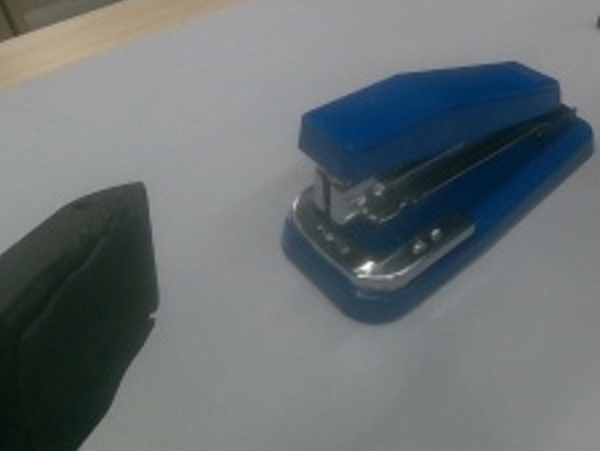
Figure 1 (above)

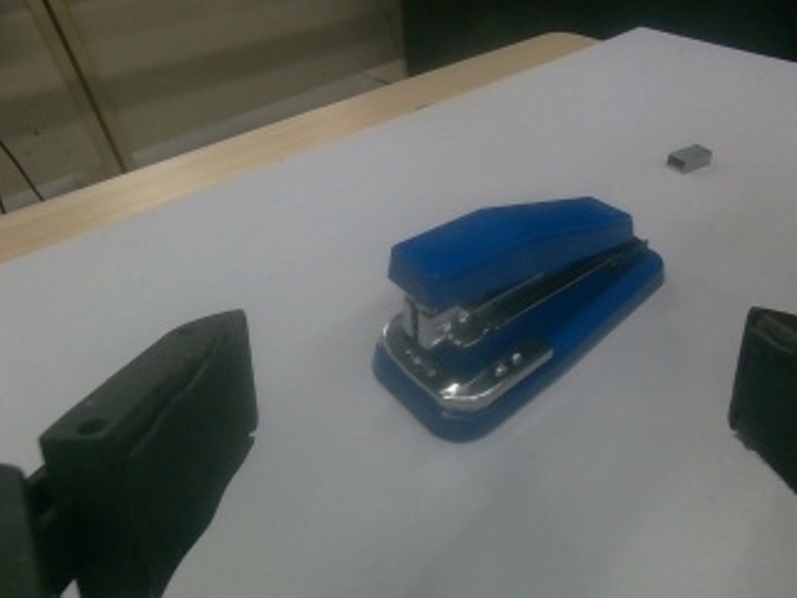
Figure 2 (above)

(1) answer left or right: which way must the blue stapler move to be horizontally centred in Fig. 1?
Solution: left
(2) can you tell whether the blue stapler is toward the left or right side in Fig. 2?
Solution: right
